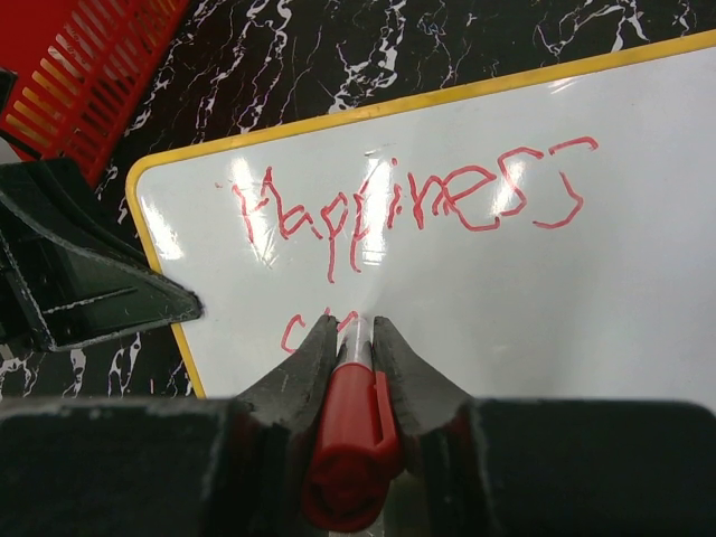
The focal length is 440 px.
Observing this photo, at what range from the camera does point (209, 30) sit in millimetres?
522

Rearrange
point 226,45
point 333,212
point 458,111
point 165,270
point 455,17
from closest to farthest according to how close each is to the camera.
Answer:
point 458,111
point 333,212
point 165,270
point 455,17
point 226,45

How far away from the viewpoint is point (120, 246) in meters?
0.239

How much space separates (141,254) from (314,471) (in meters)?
0.211

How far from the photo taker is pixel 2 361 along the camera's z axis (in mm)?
412

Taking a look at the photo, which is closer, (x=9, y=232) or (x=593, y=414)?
(x=593, y=414)

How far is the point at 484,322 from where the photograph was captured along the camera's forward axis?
210mm

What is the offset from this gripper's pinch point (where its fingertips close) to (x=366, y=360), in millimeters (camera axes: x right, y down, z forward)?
(3, 3, -37)

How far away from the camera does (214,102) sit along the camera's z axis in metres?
0.469

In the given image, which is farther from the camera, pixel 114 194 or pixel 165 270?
pixel 114 194

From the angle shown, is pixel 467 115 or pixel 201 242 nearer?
pixel 467 115

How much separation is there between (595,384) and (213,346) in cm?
19.7

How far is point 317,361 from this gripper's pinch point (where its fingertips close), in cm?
4.9

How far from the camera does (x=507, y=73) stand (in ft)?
1.232

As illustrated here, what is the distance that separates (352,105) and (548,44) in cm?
17.8

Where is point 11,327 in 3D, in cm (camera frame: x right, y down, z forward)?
(-17.9, 2.8, 22.1)

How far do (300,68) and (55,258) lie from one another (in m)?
0.317

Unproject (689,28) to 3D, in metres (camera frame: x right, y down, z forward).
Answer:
(0.258, -0.193, 0.341)

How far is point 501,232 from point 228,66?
0.417m

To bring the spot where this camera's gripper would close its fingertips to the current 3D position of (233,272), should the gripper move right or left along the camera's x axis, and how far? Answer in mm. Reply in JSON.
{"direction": "left", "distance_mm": 64}

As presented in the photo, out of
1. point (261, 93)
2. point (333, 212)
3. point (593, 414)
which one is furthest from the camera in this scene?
point (261, 93)

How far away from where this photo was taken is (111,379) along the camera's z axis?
0.369 m

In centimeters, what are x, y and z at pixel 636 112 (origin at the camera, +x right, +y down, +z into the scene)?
(11.0, -6.5, 17.4)

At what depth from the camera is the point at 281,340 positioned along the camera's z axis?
0.231m

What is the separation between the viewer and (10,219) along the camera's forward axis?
215 mm

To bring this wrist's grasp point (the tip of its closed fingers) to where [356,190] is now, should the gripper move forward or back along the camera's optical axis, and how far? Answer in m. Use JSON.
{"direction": "forward", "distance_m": 0.052}

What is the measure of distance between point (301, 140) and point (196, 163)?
53 mm
